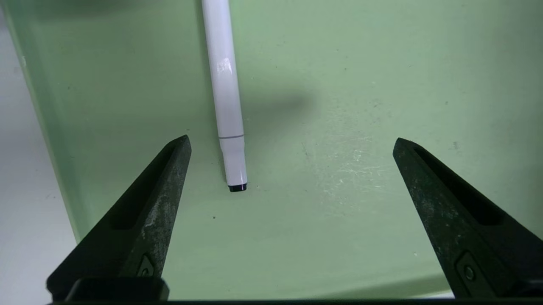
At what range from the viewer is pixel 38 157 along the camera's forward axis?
0.178 m

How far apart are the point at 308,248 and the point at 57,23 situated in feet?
0.723

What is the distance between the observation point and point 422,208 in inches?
3.94

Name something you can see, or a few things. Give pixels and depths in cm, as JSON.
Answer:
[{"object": "pen", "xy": [224, 93], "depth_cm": 16.5}]

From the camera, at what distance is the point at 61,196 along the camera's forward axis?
0.605 feet

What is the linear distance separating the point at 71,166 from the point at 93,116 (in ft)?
0.124

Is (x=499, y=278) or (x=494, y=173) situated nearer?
(x=499, y=278)

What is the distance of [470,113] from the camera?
0.197 meters

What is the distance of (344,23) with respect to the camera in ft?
0.578

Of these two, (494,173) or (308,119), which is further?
(494,173)

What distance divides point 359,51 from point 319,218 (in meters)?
0.120

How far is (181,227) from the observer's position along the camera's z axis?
0.640ft

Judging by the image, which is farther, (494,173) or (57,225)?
(494,173)

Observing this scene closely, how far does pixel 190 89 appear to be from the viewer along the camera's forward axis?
0.176 metres

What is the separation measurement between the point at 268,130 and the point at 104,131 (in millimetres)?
107

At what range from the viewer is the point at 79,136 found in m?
0.176

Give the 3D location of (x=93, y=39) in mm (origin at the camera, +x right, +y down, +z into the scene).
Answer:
(-108, -70, 165)

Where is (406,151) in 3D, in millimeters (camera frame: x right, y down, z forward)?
(55, -1, 109)
